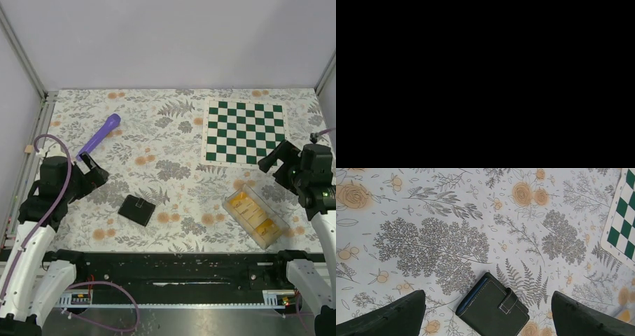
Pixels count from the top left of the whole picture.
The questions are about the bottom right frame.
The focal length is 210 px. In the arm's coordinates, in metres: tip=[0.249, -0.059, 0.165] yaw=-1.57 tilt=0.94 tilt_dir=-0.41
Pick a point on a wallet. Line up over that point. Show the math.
Wallet: at (493, 310)
Where the gripper would land: (431, 277)
Gap right in the image: about 0.086 m
Gap up in the image: about -0.052 m
Image right, in the arm's axes = (cos(yaw), sin(yaw)) = (cos(-1.57), sin(-1.57)) = (0.001, -1.000)
Image up, in the arm's axes = (-sin(yaw), cos(yaw)) = (1.000, 0.001)
Move = gap right * image right + gap up * image up = 0.086 * (0.001, -1.000) + (-0.052) * (1.000, 0.001) = (-0.052, -0.086) m
Target = tip + move = (0.249, -0.059) + (-0.052, -0.086) = (0.197, -0.145) m
Distance to move = sqrt((-0.052)^2 + (-0.086)^2) = 0.100 m
Lined up to begin with (within 0.02 m)? 0.100 >= 0.02, so no
